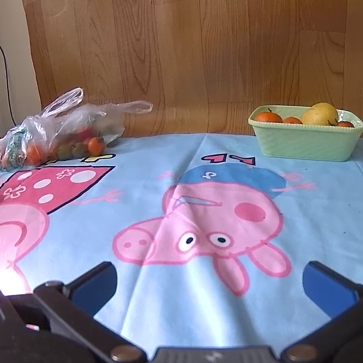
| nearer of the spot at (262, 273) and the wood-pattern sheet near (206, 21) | The spot at (262, 273). |
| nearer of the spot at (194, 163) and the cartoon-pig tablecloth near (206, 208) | The cartoon-pig tablecloth near (206, 208). |
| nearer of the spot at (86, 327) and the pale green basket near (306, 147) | The spot at (86, 327). |
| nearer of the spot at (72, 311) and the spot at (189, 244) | The spot at (72, 311). |
